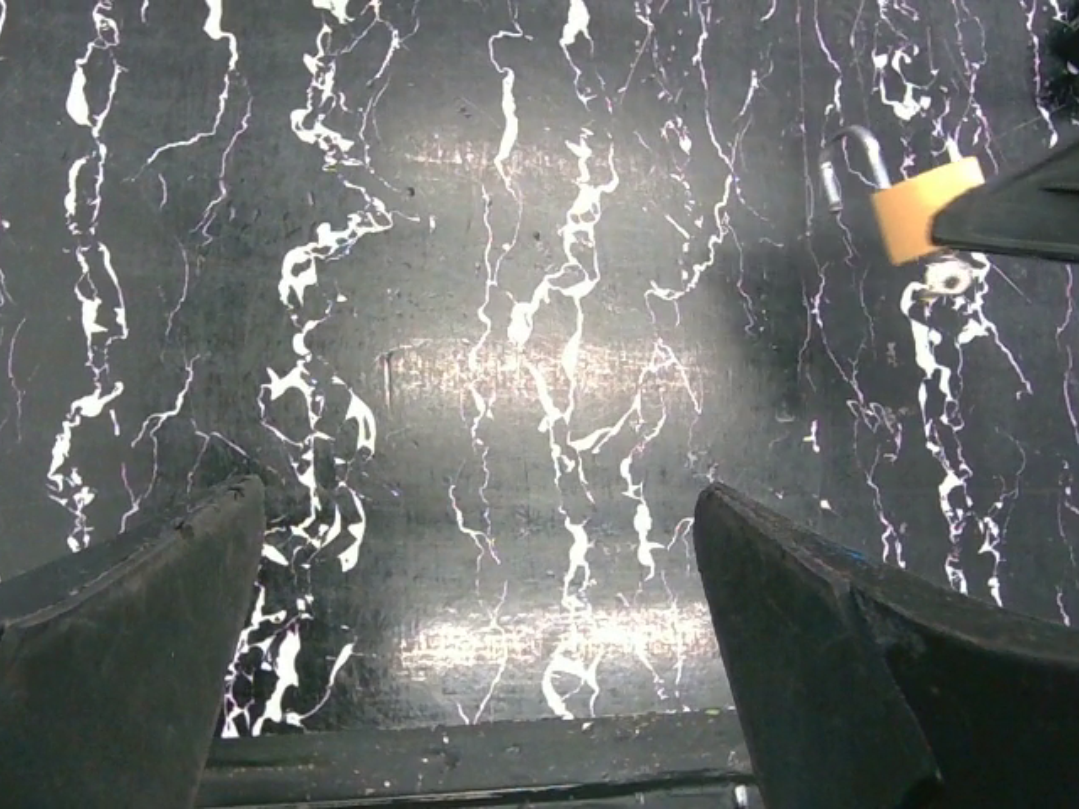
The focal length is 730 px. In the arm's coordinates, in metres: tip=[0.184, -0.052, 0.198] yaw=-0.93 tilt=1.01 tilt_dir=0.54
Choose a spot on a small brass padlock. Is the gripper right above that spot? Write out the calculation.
Small brass padlock: pixel (909, 201)
Going straight down, the gripper lands at: (412, 500)
Error right in the picture ≈ 0.188 m
Error up in the picture ≈ 0.118 m
Picture right, in the arm's axes = (cos(yaw), sin(yaw)) = (cos(-0.93), sin(-0.93)) = (0.598, -0.802)
Picture up, in the arm's axes = (-sin(yaw), cos(yaw)) = (0.802, 0.598)
Move = error right × picture right + error up × picture up = 0.188 × (0.598, -0.802) + 0.118 × (0.802, 0.598) = (0.207, -0.080) m
New position = tip + move = (0.184, -0.052) + (0.207, -0.080) = (0.391, -0.132) m
Distance to move = √(0.207² + (-0.080)²) = 0.222 m
Lined up (within 0.02 m)? 0.222 ≥ 0.02, so no
